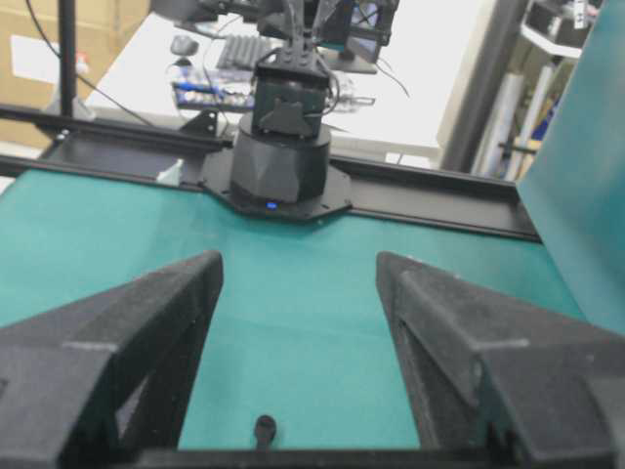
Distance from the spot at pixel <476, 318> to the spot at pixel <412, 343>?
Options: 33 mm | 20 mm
33 mm
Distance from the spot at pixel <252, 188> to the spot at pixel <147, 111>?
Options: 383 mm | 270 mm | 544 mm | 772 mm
383 mm
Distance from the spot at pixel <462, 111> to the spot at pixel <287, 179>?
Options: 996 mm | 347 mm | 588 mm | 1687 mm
1687 mm
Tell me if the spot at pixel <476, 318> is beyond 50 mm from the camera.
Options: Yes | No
Yes
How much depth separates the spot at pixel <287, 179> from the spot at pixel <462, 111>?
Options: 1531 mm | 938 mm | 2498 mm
1531 mm
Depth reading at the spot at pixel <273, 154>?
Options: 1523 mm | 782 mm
782 mm
